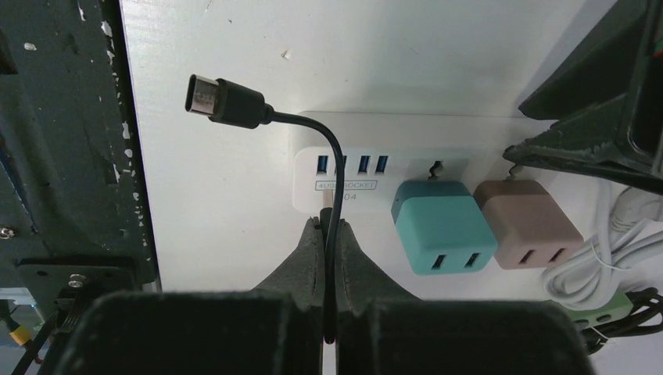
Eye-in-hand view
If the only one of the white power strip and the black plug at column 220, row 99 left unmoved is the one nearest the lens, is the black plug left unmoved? Yes
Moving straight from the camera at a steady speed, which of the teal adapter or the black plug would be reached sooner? The black plug
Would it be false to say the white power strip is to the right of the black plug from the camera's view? No
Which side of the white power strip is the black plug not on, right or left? Right
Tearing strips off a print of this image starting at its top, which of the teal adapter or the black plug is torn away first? The black plug
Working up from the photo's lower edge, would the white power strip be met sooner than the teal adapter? No
